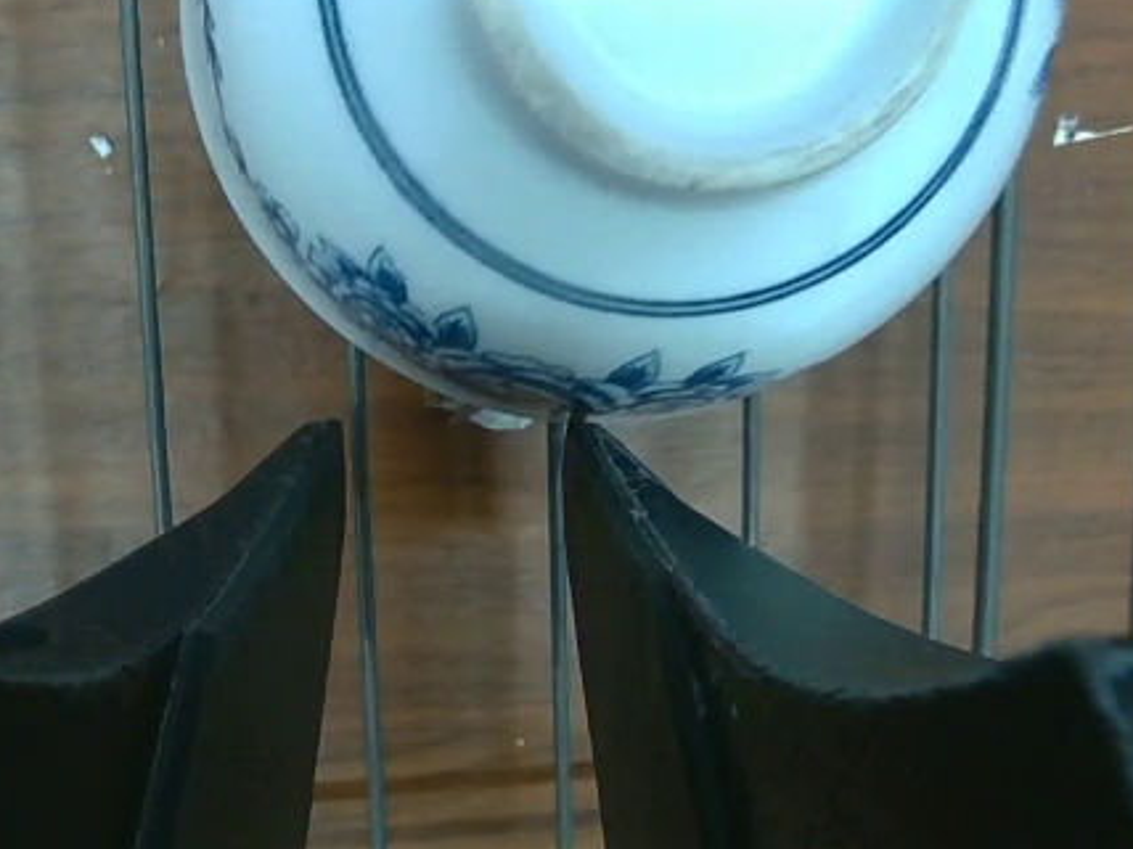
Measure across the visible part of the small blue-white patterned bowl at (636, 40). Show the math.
True size ≈ 10.0 cm
Opposite edges: (183, 40), (1054, 40)
Size in the image = 1054 − 183 = 871 px
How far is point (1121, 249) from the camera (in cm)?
18.9
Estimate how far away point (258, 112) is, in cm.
11.5
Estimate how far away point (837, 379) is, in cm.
18.8
